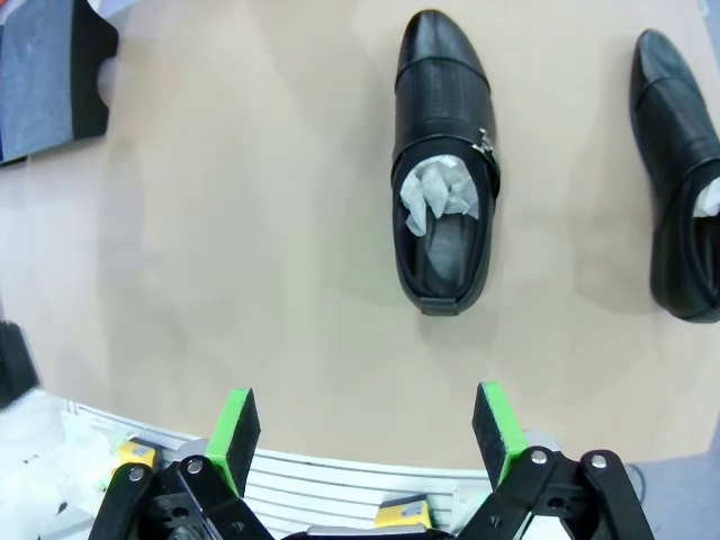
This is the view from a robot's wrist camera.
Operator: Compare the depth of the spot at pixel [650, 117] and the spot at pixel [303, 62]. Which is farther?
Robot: the spot at pixel [303, 62]
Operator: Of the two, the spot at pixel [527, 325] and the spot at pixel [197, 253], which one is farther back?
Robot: the spot at pixel [197, 253]
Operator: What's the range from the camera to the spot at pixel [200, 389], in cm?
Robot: 44.3 cm
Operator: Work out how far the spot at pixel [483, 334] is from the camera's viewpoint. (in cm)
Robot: 36.1 cm
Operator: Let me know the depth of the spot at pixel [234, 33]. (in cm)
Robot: 39.6 cm
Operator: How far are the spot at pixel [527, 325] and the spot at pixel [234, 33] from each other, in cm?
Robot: 44.1 cm
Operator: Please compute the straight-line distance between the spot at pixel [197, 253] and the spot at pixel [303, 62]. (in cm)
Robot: 23.5 cm
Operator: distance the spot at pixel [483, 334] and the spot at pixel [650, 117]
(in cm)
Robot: 25.5 cm
